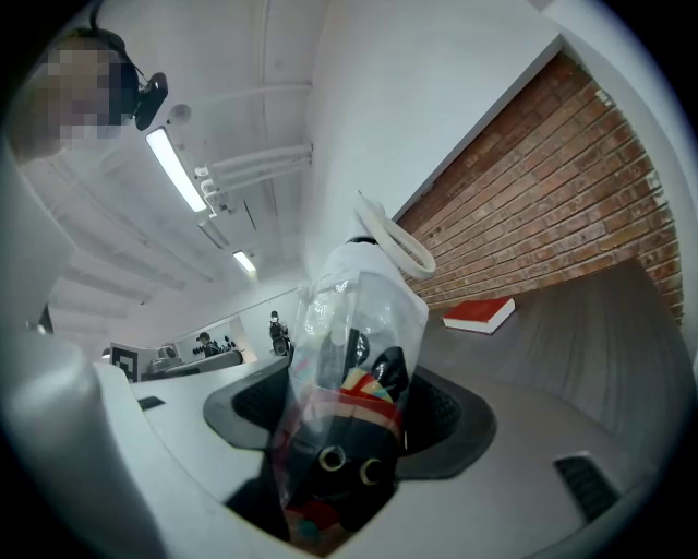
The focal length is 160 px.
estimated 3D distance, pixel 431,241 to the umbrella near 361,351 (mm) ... 1145
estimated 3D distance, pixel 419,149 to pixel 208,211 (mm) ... 2567
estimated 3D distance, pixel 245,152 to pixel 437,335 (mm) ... 2855
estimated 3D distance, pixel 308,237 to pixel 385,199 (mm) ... 2554
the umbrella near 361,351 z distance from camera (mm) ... 68
